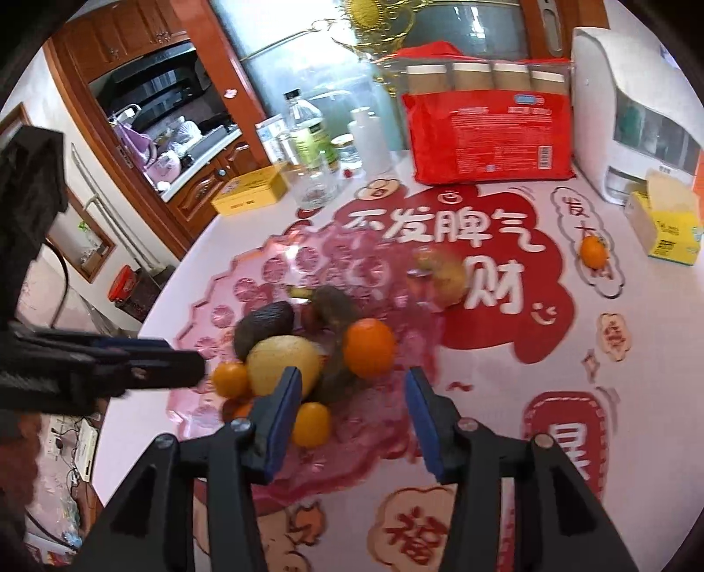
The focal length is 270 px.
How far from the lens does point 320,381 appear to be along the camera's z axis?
217 millimetres

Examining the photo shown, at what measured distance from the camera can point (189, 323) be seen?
274mm

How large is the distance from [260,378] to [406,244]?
0.237 meters

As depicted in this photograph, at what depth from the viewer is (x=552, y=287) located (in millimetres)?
236

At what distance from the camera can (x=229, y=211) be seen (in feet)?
1.814

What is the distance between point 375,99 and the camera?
450 mm

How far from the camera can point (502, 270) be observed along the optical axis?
0.268m

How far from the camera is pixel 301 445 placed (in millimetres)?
185

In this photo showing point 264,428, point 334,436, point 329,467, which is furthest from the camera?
point 334,436

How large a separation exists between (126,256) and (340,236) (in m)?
1.469

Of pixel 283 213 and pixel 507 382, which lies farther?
pixel 283 213

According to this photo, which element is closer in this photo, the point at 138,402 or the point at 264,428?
the point at 264,428

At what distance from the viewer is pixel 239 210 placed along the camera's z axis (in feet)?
1.783

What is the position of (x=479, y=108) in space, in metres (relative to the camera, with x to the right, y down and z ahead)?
(0.173, -0.267, 0.265)

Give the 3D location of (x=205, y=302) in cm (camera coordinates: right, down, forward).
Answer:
(-17.7, 0.0, 29.0)

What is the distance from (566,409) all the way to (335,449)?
0.202 meters

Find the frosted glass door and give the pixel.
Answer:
(485,31)

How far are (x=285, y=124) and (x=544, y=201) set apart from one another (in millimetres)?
560
